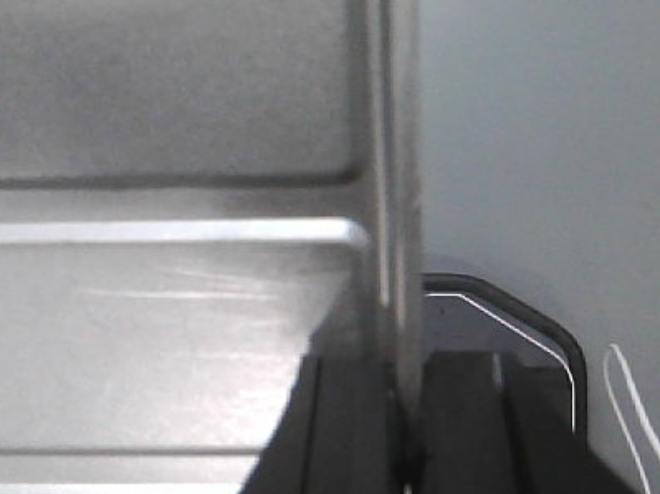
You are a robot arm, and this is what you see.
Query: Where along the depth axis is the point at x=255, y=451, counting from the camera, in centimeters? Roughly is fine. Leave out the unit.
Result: 16
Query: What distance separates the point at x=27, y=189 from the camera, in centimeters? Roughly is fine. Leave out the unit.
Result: 14
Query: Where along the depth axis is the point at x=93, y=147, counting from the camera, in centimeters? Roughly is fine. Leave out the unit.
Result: 13
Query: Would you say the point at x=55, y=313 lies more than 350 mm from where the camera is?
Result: No
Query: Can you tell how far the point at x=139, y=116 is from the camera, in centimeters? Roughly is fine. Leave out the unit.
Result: 13
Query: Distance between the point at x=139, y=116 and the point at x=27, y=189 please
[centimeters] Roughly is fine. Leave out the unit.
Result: 2
